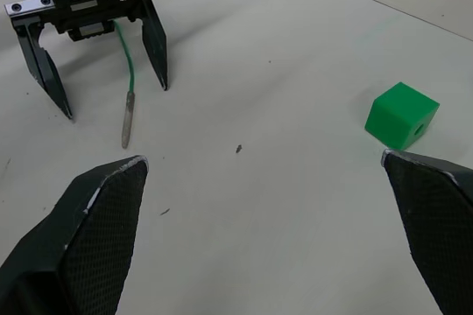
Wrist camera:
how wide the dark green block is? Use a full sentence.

The dark green block has a width of 1.6 in.

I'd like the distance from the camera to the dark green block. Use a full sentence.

From where the picture was taken, the dark green block is about 8.5 in away.

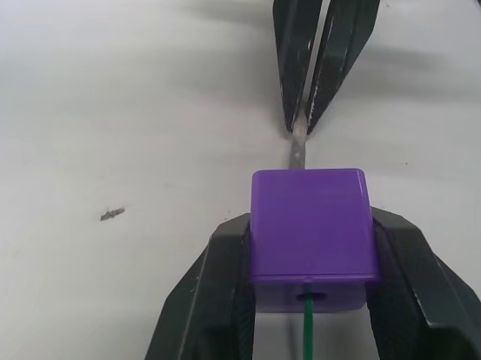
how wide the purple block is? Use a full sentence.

The purple block has a width of 1.1 in.

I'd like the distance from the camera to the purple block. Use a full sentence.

From where the picture was taken, the purple block is about 3.1 in away.

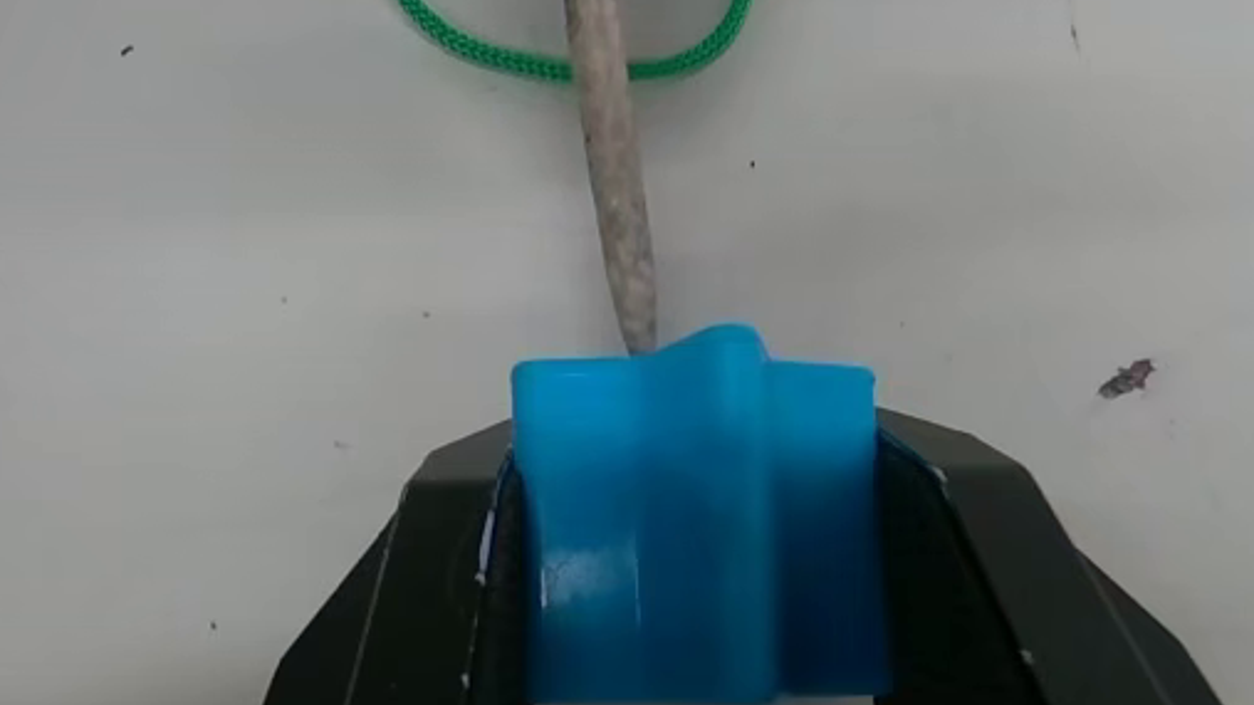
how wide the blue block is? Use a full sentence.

The blue block has a width of 1.1 in.

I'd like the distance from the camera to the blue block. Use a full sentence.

From where the picture was taken, the blue block is about 3.0 in away.

